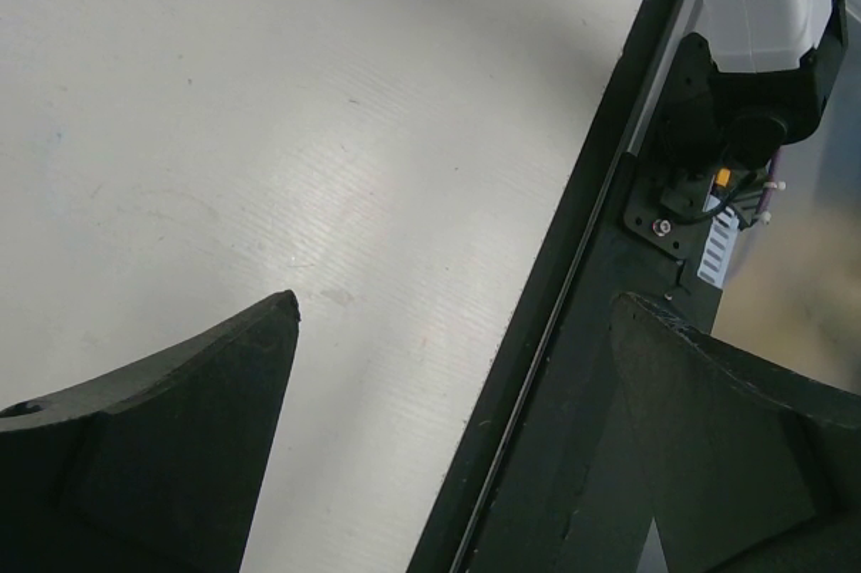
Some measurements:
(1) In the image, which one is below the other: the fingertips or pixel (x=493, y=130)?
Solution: the fingertips
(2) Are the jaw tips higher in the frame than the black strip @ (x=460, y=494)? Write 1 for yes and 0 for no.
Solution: 1
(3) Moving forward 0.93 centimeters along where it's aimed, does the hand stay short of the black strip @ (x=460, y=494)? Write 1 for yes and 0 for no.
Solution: 1
